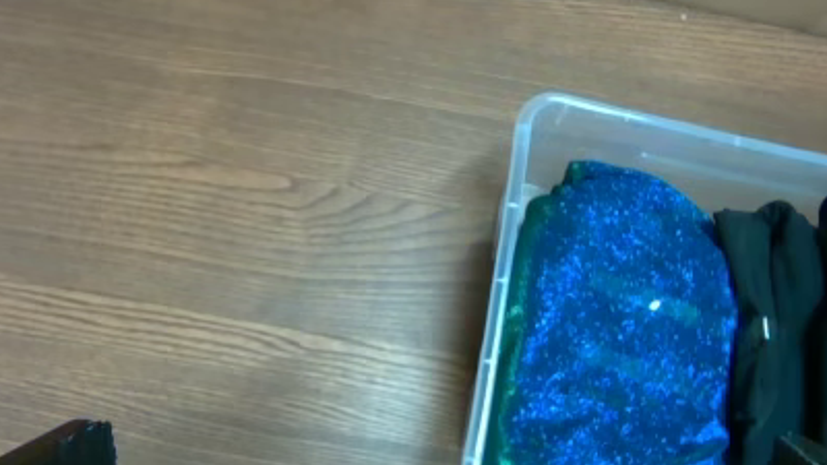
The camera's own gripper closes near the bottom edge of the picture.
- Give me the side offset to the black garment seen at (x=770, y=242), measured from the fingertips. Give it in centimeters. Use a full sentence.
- With respect to the gripper tips, the lateral displacement of the black garment seen at (x=770, y=242) is 23.0 cm to the right.
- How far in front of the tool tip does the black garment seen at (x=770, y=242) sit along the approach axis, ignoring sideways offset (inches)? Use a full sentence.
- Looking down the gripper's axis, the fingertips are behind the black garment seen at (x=770, y=242) by 13.3 in.
